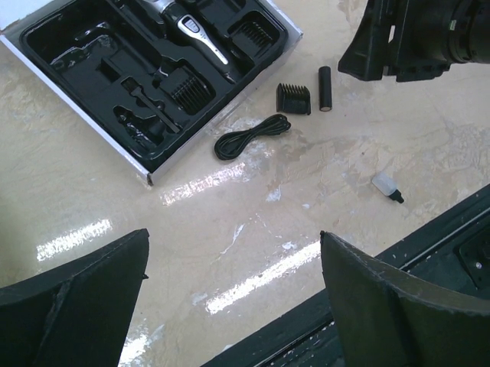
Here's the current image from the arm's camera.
After spinning the image half a turn, is the black cap at 395,196 on the right-hand side?
Answer:
no
Which way does the black cap at 395,196 travel if it's shoved outward, away from the photo's middle, left or right?
Answer:
right
